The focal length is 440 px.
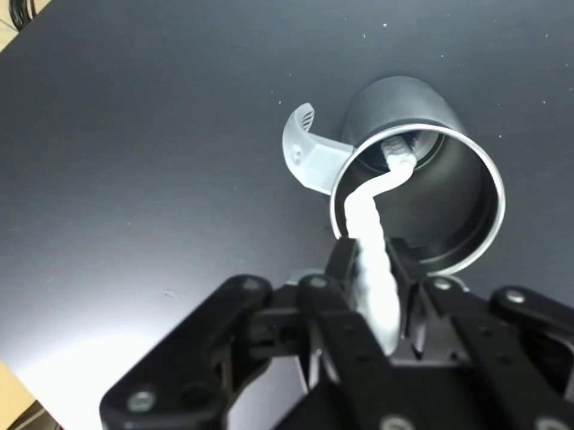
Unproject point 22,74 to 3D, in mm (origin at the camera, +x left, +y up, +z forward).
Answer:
(292, 155, 486)

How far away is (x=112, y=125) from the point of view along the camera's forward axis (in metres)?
0.488

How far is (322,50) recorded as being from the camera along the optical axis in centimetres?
42.0

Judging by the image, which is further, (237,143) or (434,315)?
(237,143)

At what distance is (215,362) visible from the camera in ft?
0.313

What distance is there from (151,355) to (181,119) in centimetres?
40.7

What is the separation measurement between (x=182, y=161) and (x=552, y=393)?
45.2cm

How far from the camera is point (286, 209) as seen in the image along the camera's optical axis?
487mm

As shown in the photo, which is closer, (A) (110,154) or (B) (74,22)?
(B) (74,22)

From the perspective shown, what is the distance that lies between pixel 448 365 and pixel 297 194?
0.387 metres

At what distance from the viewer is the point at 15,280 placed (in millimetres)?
598

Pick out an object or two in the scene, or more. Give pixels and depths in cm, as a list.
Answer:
- worktop [173, 149]: 48.5 cm

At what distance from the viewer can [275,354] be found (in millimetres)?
123

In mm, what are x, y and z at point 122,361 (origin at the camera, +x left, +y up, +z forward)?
(230, -206, 616)

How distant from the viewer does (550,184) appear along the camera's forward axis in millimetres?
427

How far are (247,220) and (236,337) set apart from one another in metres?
0.398

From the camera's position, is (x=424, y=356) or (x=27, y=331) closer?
(x=424, y=356)

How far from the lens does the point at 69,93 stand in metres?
0.483
